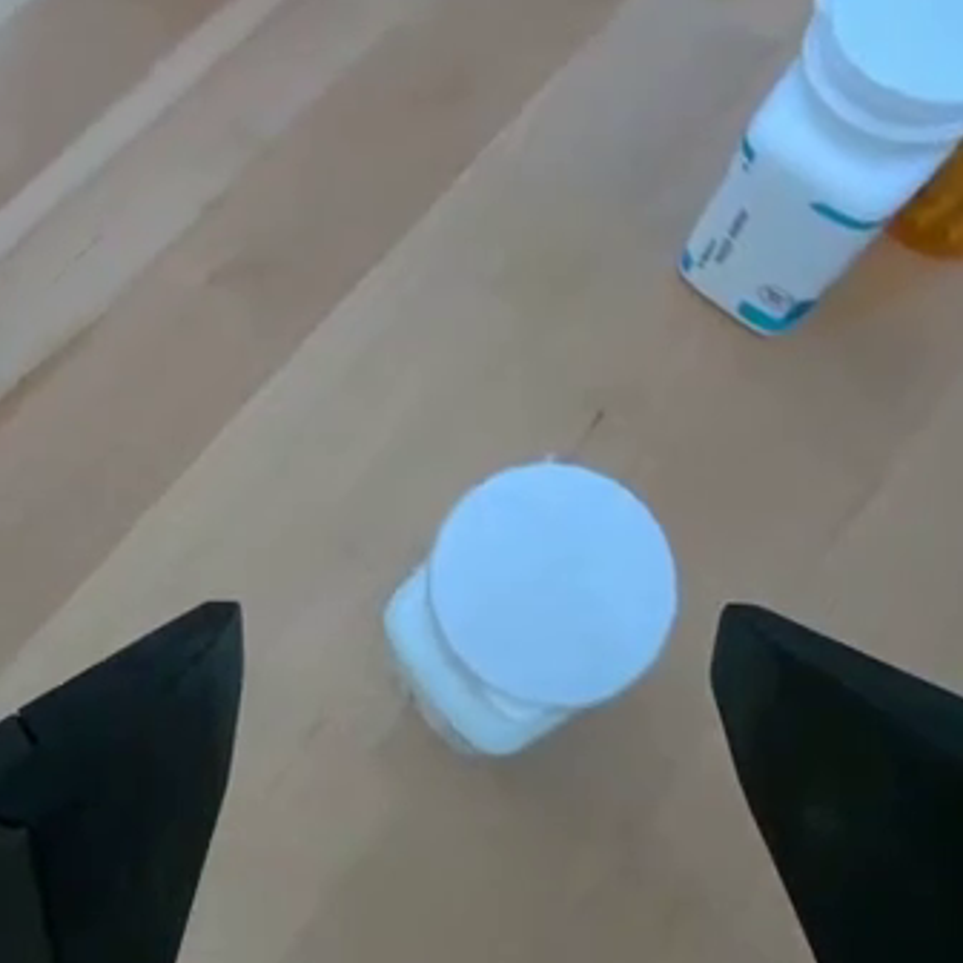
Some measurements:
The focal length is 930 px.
Trimming the picture from its left side, which would disappear sooner: the white bottle at (909, 61) or the white cap at (551, 571)?
=> The white cap.
Which one, the white cap at (551, 571) or the white bottle at (909, 61), is not the leftmost of the two?
=> The white bottle.
